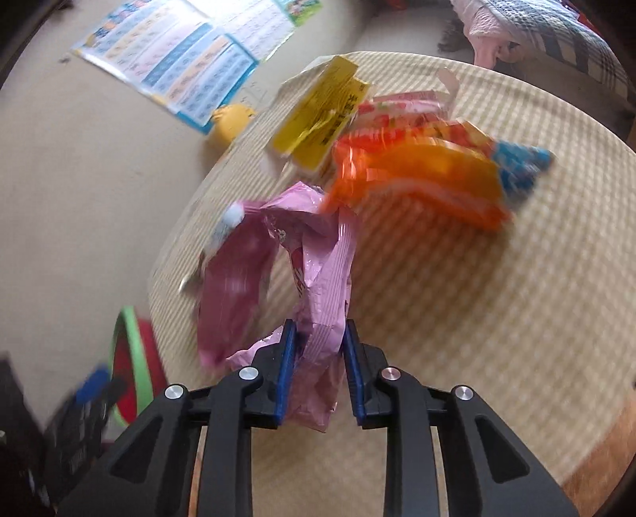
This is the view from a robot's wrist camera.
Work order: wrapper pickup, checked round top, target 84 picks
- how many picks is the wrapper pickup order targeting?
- The work order targets 84 picks.
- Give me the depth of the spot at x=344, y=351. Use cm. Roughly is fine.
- 10 centimeters
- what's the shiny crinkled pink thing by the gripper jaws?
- It looks like a crumpled plastic wrapper or packet.
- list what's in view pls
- gripper jaws, crumpled wrappers, checked round surface, printed sheet on floor
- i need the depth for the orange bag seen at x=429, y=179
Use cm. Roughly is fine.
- 11 centimeters
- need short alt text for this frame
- Gripper reaching for crumpled snack wrappers
